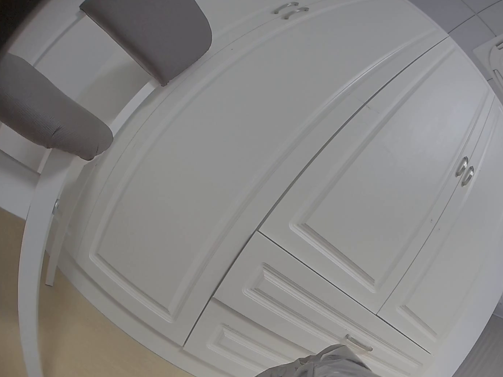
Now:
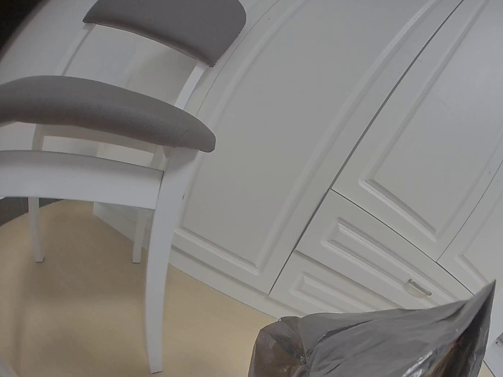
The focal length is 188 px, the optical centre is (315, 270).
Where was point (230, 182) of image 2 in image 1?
[152, 211]
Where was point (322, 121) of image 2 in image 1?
[257, 157]
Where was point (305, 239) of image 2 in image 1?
[225, 286]
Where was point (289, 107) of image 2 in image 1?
[225, 139]
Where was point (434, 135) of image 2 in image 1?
[374, 181]
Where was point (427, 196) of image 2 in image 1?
[364, 244]
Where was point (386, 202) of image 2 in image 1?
[319, 249]
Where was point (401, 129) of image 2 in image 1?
[340, 173]
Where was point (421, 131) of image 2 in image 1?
[360, 176]
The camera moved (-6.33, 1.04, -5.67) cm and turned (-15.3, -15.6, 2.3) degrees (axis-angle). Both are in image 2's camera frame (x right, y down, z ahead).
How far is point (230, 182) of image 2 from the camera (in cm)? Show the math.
In image 1: (152, 211)
Lens distortion: too large to triangulate
Estimated depth ≈ 42.8 cm
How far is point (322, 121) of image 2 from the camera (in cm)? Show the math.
In image 1: (257, 157)
Lens distortion: too large to triangulate
Estimated depth ≈ 36.8 cm
